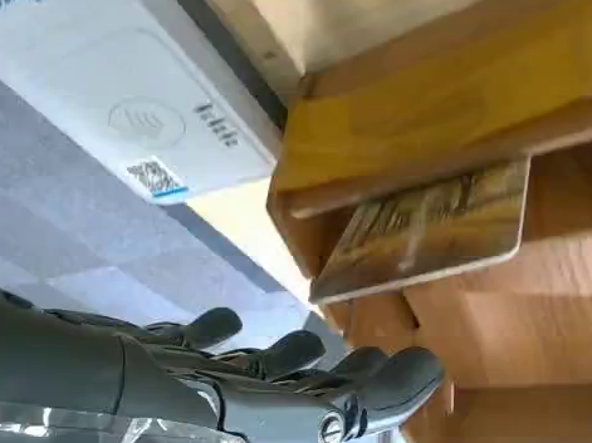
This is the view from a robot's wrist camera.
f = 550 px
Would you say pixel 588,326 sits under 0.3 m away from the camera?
Yes
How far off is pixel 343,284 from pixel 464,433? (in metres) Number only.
0.161
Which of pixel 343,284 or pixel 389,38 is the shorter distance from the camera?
pixel 343,284
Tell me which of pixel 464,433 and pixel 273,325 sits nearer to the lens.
pixel 464,433
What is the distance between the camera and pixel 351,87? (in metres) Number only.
0.200
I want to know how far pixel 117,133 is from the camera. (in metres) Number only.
0.226
